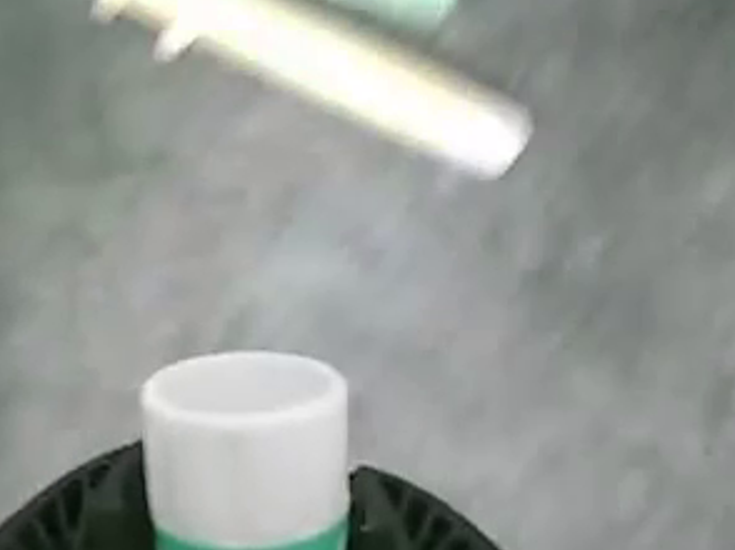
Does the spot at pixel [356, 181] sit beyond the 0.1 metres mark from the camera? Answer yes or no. yes
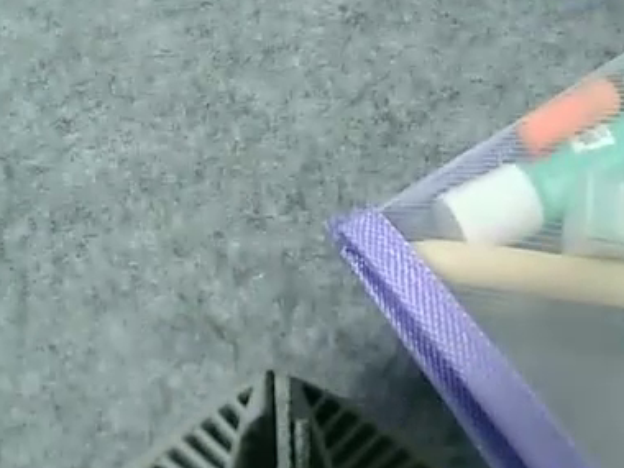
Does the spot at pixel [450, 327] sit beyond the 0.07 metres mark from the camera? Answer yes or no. yes
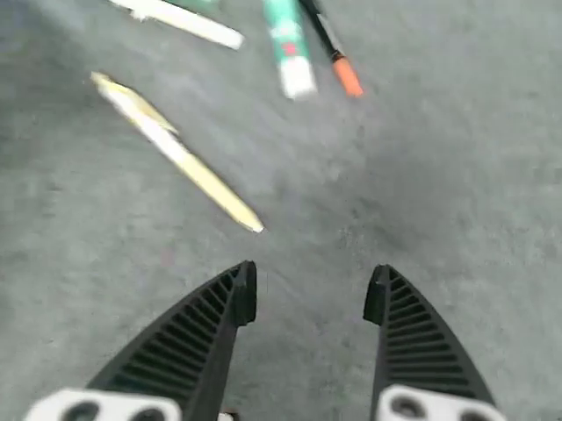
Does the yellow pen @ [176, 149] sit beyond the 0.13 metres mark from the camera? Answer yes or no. yes
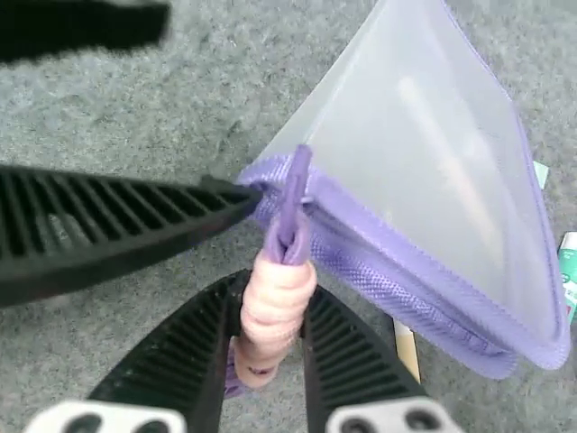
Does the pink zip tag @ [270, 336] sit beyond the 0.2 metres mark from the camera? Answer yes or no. no
